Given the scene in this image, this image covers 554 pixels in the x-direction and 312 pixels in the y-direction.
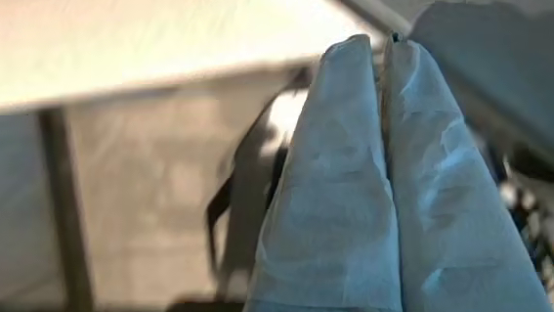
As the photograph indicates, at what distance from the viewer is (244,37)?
1.457ft

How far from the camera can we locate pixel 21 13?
51.2 cm

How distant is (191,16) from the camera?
458 millimetres

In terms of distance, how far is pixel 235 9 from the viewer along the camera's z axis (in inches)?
17.49

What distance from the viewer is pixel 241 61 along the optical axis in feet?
1.468
